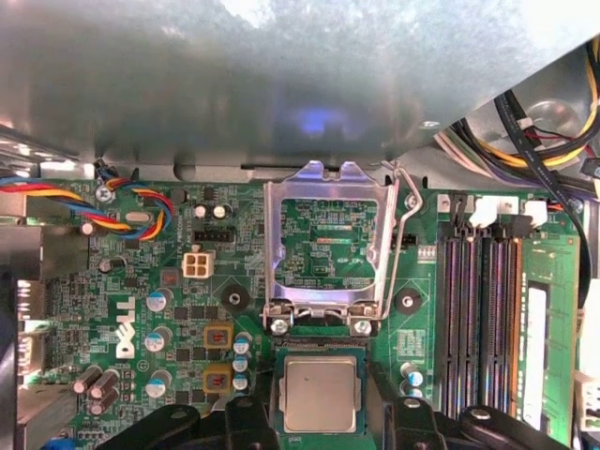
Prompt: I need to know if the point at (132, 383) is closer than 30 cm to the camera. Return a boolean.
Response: True

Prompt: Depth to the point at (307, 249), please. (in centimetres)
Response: 16.2 cm.

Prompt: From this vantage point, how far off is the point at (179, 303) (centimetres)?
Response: 15.9 cm.

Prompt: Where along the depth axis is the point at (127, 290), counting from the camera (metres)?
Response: 0.158 m.

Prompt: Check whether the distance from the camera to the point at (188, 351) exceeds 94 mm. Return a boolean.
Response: True

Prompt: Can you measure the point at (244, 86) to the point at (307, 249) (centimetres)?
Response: 9.8 cm.

